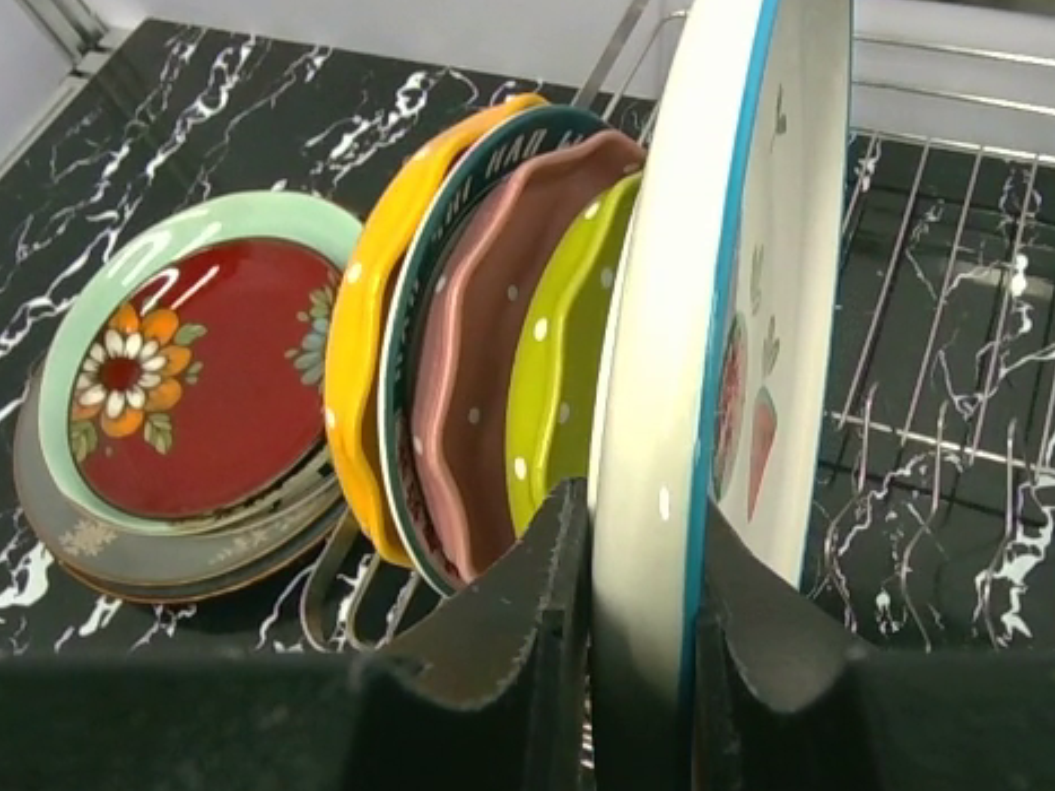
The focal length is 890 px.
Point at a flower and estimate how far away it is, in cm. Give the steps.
Pixel: (138, 364)
Endpoints: (113, 437), (161, 310)
Apparent size = sqrt((161 - 113)^2 + (437 - 310)^2) = 136 px
Actual size ≈ 7.2 cm
Depth = focal length * actual size / apparent size = 890 * 7.2 / 136 = 47.1 cm
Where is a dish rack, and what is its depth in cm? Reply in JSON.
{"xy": [1042, 455], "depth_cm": 42.8}
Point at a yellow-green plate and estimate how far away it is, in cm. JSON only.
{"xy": [559, 344], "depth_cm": 26.3}
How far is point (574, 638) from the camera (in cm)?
9.5
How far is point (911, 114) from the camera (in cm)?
52.0
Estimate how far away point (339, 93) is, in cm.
63.0
